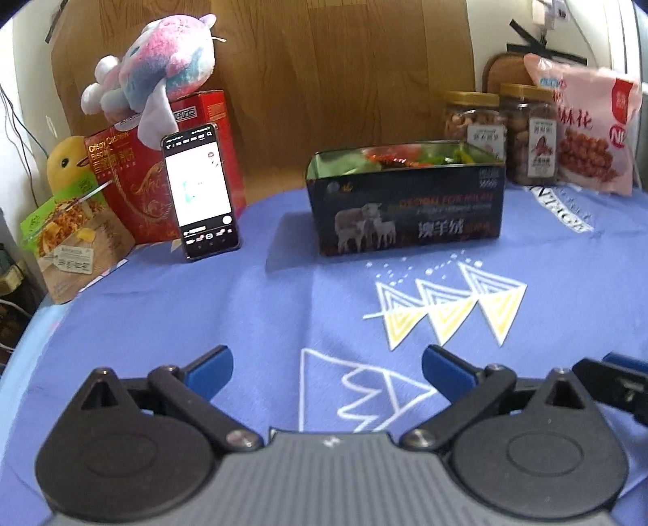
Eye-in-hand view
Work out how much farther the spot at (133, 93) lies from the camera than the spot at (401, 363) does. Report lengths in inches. 2.5 inches
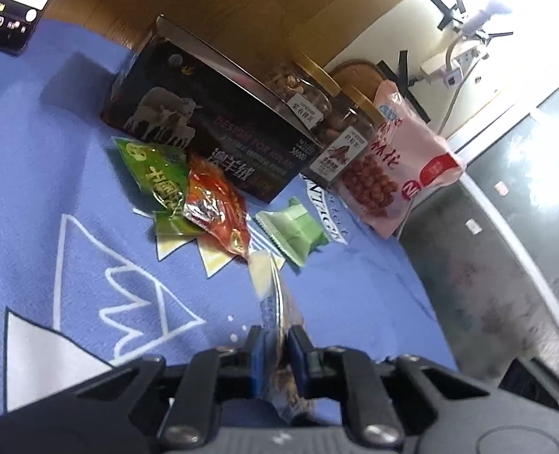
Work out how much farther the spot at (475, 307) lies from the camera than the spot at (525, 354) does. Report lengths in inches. 4.4 inches
